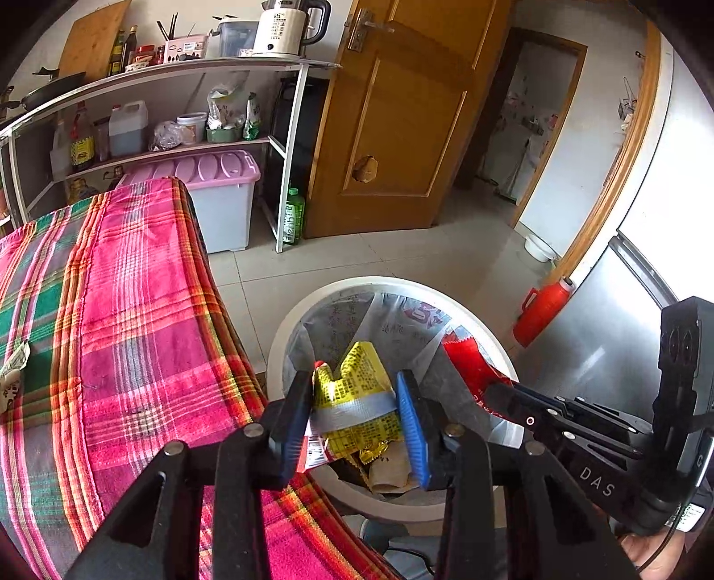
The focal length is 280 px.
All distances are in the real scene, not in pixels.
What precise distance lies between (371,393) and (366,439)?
19mm

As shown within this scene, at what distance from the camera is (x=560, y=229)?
1.69m

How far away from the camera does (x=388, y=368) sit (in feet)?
1.16

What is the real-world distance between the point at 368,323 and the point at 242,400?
0.647 ft

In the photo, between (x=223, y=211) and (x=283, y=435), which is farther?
(x=223, y=211)

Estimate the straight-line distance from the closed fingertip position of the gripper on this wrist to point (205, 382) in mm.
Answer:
83

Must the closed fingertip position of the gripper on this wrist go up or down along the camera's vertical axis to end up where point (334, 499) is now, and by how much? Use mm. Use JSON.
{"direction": "down", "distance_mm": 85}

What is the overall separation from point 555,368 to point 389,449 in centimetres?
48.3

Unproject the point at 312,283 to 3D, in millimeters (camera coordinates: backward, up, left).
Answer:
(-974, 83, 144)

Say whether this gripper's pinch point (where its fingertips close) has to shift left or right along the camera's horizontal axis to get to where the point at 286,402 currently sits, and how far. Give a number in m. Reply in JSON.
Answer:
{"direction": "left", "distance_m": 0.024}

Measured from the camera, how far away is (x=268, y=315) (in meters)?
0.83

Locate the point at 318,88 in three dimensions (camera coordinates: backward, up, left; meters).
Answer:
(-0.751, 0.784, 0.124)

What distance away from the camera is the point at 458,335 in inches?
11.86

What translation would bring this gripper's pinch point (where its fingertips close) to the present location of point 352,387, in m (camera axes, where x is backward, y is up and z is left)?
(0.026, 0.003, 0.000)

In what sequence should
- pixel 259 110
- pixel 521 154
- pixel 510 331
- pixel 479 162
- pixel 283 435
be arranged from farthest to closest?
pixel 521 154 → pixel 479 162 → pixel 510 331 → pixel 259 110 → pixel 283 435

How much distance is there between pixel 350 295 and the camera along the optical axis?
0.932 feet

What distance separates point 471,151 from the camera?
213.9 cm

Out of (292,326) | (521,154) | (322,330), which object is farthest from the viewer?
(521,154)

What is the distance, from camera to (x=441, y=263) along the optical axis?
4.192ft

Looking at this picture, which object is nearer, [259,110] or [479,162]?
[259,110]

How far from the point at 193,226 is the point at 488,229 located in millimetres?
2038

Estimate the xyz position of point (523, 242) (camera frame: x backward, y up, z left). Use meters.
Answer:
(-1.917, 0.537, -1.417)

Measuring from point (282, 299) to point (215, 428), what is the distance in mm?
789

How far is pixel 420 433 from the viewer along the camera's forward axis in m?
0.08

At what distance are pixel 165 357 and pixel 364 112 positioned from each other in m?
1.02

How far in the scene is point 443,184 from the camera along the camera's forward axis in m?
1.28

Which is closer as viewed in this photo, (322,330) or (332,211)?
(322,330)
